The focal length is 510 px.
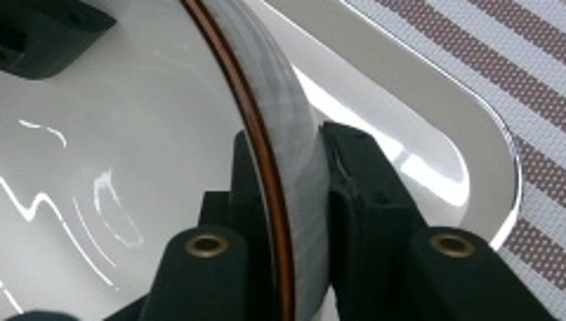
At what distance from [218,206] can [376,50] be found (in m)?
0.109

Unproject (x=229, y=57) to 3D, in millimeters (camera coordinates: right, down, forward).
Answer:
(-7, -14, 69)

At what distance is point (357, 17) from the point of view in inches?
6.66

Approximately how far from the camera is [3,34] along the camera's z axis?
0.307 ft

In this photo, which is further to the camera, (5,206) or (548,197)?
(548,197)

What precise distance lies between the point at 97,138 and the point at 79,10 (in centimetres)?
4.8

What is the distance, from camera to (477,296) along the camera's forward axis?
0.061 meters

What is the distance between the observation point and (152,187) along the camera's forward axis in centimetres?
14.1

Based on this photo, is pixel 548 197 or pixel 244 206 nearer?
pixel 244 206

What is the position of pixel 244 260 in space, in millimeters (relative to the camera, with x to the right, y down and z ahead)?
(-5, 13, 66)

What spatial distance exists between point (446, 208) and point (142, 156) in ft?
0.312

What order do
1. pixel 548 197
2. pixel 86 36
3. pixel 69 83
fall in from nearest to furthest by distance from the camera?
1. pixel 86 36
2. pixel 69 83
3. pixel 548 197

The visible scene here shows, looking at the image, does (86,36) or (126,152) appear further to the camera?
(126,152)

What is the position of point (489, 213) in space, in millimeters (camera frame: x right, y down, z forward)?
(60, 15, 155)

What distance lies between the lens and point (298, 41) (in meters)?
0.182

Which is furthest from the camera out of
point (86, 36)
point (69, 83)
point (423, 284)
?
point (69, 83)

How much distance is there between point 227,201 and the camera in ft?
0.270

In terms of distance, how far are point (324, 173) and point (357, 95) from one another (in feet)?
0.318

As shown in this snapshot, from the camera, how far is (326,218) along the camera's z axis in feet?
0.269

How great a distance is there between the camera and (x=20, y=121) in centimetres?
14.0

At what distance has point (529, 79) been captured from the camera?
183 millimetres

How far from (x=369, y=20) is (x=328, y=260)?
109mm

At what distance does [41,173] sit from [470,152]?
132 millimetres
